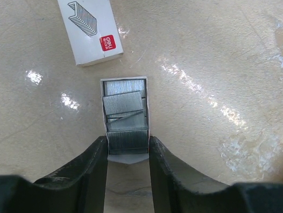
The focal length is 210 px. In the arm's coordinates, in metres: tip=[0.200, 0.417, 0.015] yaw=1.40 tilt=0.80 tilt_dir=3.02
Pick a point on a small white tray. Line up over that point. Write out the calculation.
Small white tray: pixel (126, 158)
Where the gripper would land: (128, 141)
Offset right in the picture ≈ -0.001 m
Offset up in the picture ≈ -0.010 m
Picture right, in the arm's axes = (cos(yaw), sin(yaw)) = (cos(1.40), sin(1.40)) = (0.170, 0.985)
Picture up, in the arm's axes = (-sin(yaw), cos(yaw)) = (-0.985, 0.170)
Move = offset right × picture right + offset up × picture up = -0.001 × (0.170, 0.985) + (-0.010) × (-0.985, 0.170) = (0.010, -0.003) m
Goal = tip + move = (0.200, 0.417) + (0.010, -0.003) = (0.210, 0.414) m
Length of the move = √(0.010² + (-0.003)²) = 0.010 m
Already lined up (within 0.02 m)? 0.010 < 0.02, so yes
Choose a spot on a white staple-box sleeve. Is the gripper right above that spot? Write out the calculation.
White staple-box sleeve: pixel (87, 23)
Where the gripper would land: (128, 141)
Offset right in the picture ≈ -0.024 m
Offset up in the picture ≈ 0.074 m
Picture right, in the arm's axes = (cos(yaw), sin(yaw)) = (cos(1.40), sin(1.40)) = (0.170, 0.985)
Picture up, in the arm's axes = (-sin(yaw), cos(yaw)) = (-0.985, 0.170)
Move = offset right × picture right + offset up × picture up = -0.024 × (0.170, 0.985) + 0.074 × (-0.985, 0.170) = (-0.077, -0.011) m
Goal = tip + move = (0.200, 0.417) + (-0.077, -0.011) = (0.123, 0.406) m
Length of the move = √((-0.077)² + (-0.011)²) = 0.078 m
Lined up (within 0.02 m)? 0.078 ≥ 0.02, so no
